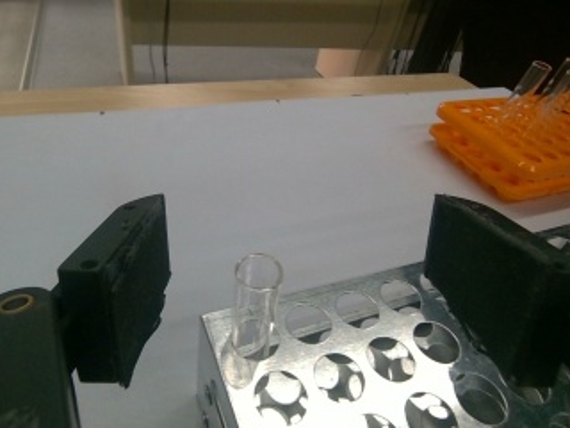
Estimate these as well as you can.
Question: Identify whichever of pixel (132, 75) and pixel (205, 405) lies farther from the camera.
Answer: pixel (132, 75)

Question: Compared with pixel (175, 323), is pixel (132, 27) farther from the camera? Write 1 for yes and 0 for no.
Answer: 1

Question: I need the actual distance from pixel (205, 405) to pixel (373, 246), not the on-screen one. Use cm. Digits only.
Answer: 17.8

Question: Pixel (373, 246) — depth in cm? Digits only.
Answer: 30.4

